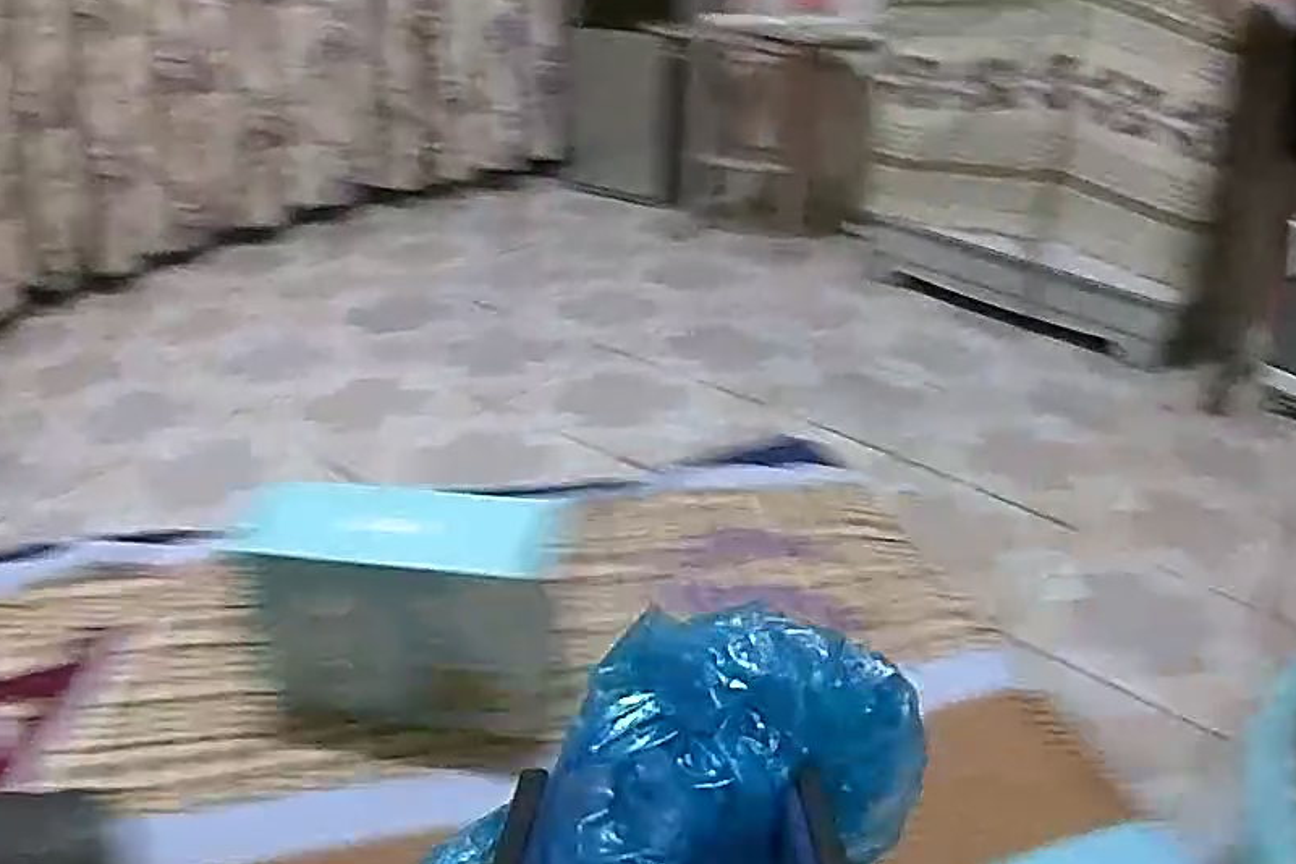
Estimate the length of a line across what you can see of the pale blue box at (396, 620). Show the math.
Physical size ≈ 8.2 cm
Edge pixels: (390, 724), (405, 488)
Size in the image = √((405 - 390)² + (724 - 488)²) = 236 px
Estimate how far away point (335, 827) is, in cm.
30.1
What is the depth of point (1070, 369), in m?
1.878
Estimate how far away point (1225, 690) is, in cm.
109.3
